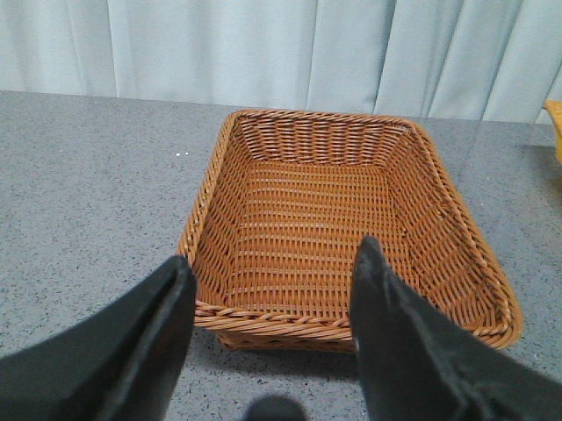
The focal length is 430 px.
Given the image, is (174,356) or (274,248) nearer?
(174,356)

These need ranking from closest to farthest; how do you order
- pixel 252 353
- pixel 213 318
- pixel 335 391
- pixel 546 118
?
pixel 213 318, pixel 335 391, pixel 252 353, pixel 546 118

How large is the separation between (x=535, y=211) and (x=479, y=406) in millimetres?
526

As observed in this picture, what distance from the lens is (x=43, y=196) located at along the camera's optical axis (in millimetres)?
475

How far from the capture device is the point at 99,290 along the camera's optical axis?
36.9cm

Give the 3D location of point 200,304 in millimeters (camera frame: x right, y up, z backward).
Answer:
(-52, -72, -274)

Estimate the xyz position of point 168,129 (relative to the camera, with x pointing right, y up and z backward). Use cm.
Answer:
(-16.6, 9.0, -63.1)

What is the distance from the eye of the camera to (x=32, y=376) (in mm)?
63

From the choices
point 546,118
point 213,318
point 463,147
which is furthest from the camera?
point 546,118

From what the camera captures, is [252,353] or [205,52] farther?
[205,52]

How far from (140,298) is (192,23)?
2.084 ft

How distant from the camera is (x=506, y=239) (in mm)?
466

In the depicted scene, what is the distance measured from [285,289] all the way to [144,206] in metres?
0.197

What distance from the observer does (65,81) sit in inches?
27.65

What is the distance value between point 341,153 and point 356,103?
20.6 cm

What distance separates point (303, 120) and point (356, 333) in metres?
0.444

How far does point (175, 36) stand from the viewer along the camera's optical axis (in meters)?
0.661

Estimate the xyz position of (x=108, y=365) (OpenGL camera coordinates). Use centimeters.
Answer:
(-2.7, -2.7, -6.8)

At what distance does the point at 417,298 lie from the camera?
0.092 metres

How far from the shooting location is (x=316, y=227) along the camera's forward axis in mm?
444

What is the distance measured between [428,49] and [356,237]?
38.8 cm

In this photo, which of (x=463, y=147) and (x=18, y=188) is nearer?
(x=18, y=188)

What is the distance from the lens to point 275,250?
0.411m
